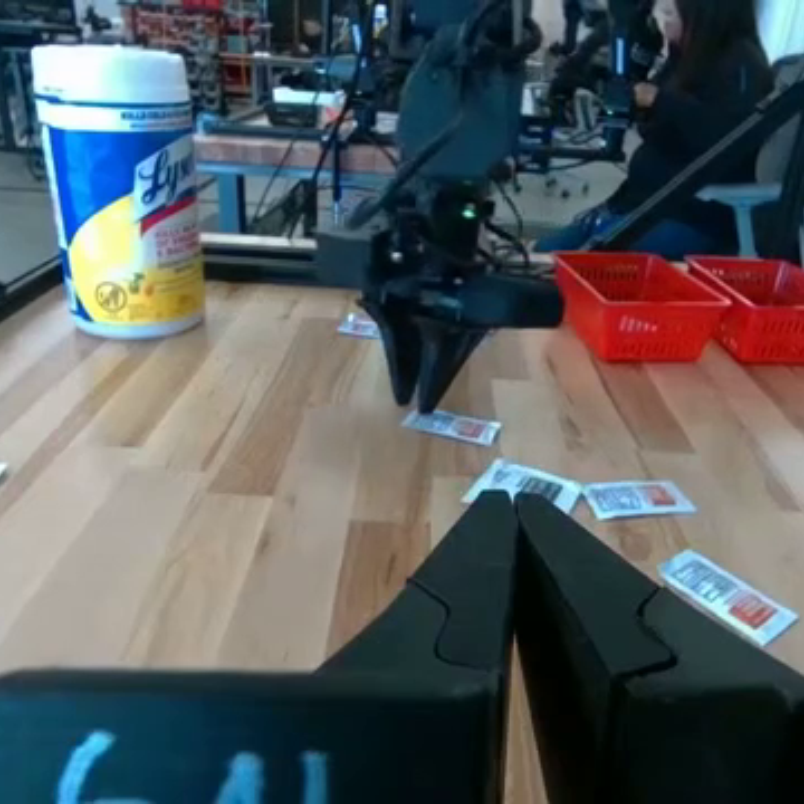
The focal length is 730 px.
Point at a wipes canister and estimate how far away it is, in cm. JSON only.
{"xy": [110, 90], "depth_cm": 50.1}
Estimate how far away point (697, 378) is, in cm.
59.5
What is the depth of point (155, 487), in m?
0.406
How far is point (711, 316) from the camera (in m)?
0.599
